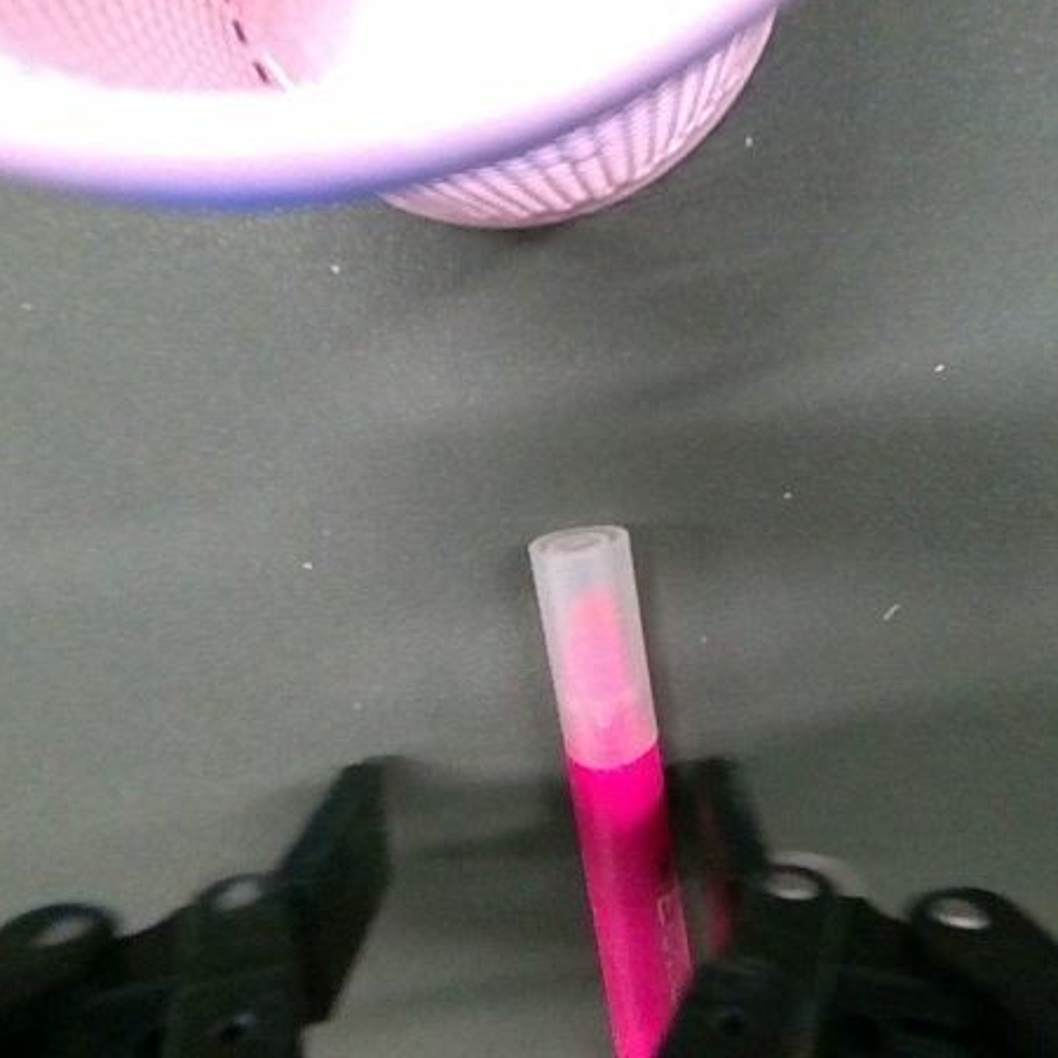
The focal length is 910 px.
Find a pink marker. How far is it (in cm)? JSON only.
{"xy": [585, 575], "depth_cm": 13.7}
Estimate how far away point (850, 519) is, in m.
0.14
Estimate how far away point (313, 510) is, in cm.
14.6
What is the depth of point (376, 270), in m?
0.14
